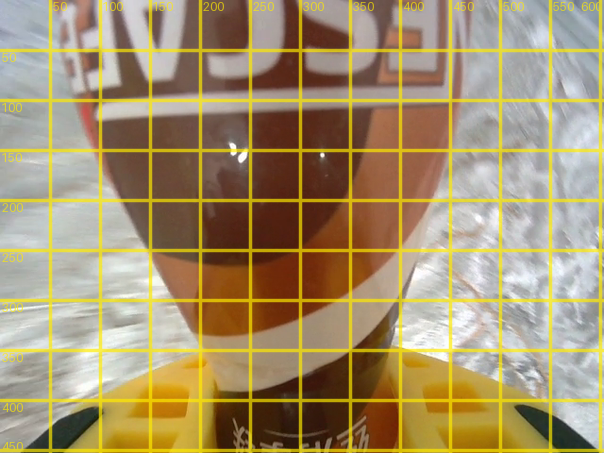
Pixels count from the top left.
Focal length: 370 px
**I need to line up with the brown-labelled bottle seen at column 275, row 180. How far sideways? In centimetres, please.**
0.5 left

